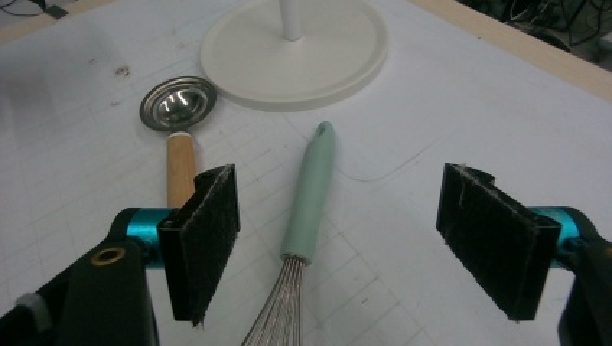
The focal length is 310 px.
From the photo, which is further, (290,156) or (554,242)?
(290,156)

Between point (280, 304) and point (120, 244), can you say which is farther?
point (280, 304)

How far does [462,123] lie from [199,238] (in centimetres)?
26.1

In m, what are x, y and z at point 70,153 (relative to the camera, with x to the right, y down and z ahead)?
(-0.221, -0.018, 0.291)

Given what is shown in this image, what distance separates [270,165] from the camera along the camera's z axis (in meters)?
0.264

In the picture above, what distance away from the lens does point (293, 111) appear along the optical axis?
29.6 centimetres

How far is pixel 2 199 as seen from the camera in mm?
268

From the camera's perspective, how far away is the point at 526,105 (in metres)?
0.277

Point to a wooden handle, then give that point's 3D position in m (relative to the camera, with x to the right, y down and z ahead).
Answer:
[181,167], at (-0.098, -0.003, 0.246)

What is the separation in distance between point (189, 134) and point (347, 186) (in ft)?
0.465

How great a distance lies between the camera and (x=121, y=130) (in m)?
0.302

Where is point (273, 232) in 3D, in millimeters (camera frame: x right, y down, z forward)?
(-24, 44, 229)

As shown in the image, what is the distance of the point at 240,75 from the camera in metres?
0.317

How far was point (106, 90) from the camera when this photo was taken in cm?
33.9

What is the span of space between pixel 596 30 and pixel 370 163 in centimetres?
164.0

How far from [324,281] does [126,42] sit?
0.381 m

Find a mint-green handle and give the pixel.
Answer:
(311, 196)

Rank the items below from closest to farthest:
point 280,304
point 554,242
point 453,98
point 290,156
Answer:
point 554,242
point 280,304
point 290,156
point 453,98

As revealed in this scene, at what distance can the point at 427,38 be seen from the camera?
0.343 meters
